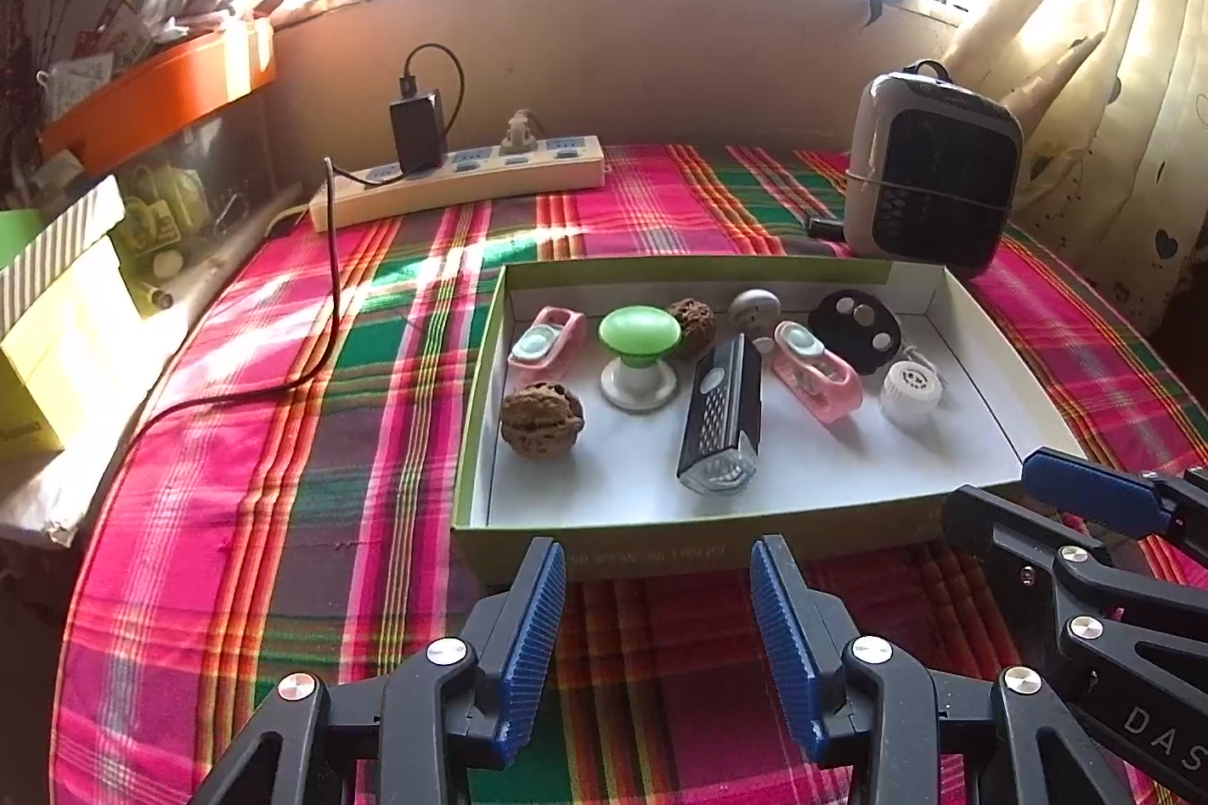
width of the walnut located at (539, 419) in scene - 3.1 cm
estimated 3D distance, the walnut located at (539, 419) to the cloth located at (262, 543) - 13.1 cm
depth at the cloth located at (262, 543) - 16.5 cm
